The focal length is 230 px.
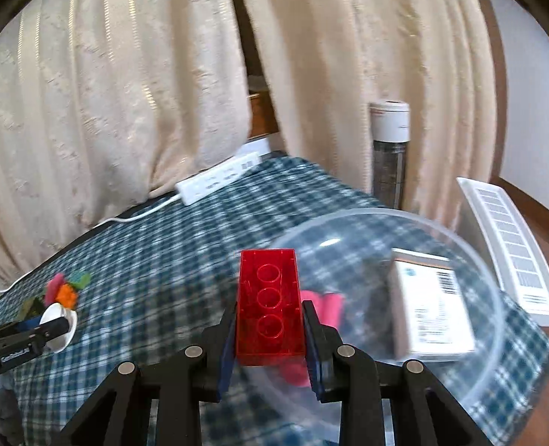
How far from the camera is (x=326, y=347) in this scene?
0.247 ft

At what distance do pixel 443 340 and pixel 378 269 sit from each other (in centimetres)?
10.7

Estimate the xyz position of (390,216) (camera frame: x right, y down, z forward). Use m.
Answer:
(0.130, -0.009, 0.239)

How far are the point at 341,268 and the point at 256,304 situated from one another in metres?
0.14

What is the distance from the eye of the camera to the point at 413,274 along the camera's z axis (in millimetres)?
165

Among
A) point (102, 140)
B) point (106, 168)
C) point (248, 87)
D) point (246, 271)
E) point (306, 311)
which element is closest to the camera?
point (306, 311)

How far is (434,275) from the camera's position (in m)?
0.16

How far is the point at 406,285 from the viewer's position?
0.15 metres

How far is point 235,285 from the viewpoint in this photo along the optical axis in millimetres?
237

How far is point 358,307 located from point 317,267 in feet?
0.21

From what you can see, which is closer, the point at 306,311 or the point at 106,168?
the point at 306,311

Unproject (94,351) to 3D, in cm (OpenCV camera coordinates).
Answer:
(-21.6, 14.5, 18.2)

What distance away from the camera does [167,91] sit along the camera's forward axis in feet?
1.34

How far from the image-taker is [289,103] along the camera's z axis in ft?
1.67

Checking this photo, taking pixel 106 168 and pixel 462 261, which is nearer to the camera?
pixel 462 261

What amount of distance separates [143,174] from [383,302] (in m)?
0.48

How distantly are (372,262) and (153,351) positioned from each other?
0.24 meters

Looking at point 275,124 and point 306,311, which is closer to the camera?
point 306,311

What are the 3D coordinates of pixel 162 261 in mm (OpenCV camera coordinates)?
(-160, 52, 300)

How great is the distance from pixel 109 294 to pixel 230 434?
264mm

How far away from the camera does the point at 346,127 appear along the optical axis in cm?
47.0

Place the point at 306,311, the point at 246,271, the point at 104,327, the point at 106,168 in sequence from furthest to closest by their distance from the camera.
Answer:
the point at 106,168 > the point at 104,327 > the point at 246,271 > the point at 306,311

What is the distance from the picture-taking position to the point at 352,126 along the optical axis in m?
0.46
